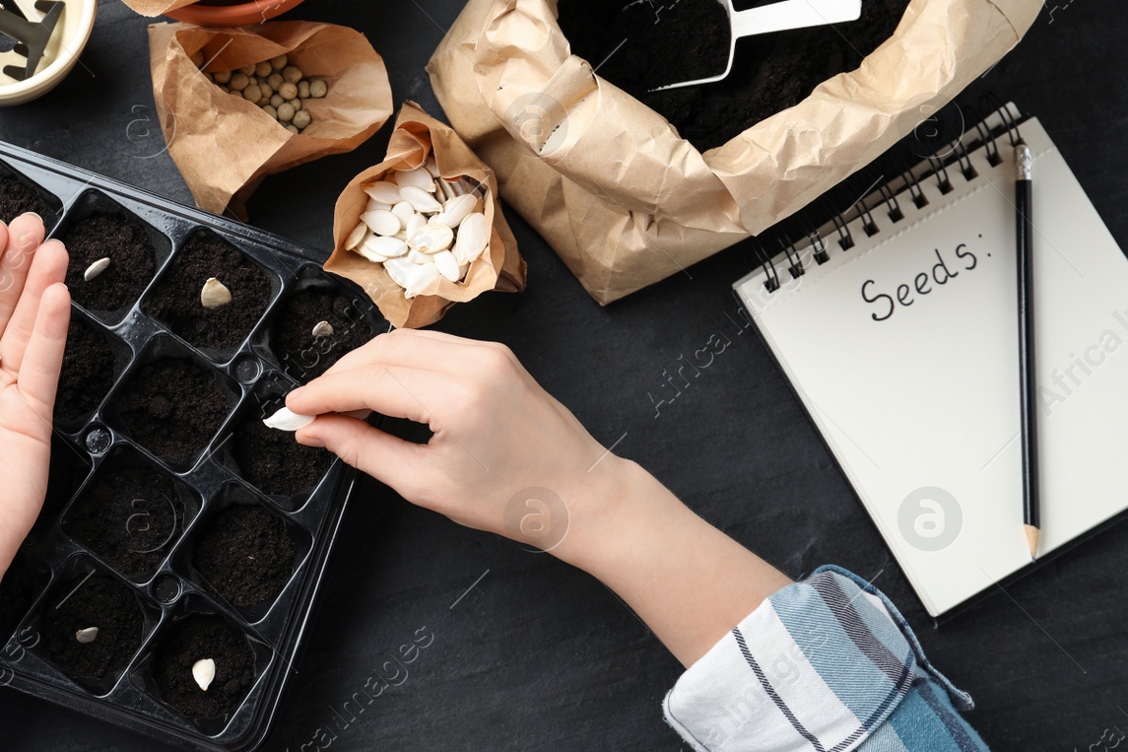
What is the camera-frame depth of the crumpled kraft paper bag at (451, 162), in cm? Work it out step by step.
Edges: (366, 168), (519, 290)
Real span parallel to the image plane ≈ 8.6 cm
Span in pixels = √((519 − 366)² + (290 − 168)²) = 196 px
Focal length ≈ 2230 px
Distance from the camera = focal length × real span ÷ span in pixels = 2230 × 8.6 ÷ 196 = 97.8 cm
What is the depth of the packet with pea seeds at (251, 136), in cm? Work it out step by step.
Edges: (156, 109), (393, 109)
Real span parallel to the image plane ≈ 10.3 cm
Span in pixels = 393 − 156 = 237 px
Distance from the camera = focal length × real span ÷ span in pixels = 2230 × 10.3 ÷ 237 = 96.9 cm
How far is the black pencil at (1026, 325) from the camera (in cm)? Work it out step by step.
Edges: (1021, 142), (1032, 556)
Real span parallel to the image plane ≈ 18.5 cm
Span in pixels = √((1032 − 1021)² + (556 − 142)²) = 414 px
Distance from the camera = focal length × real span ÷ span in pixels = 2230 × 18.5 ÷ 414 = 99.6 cm
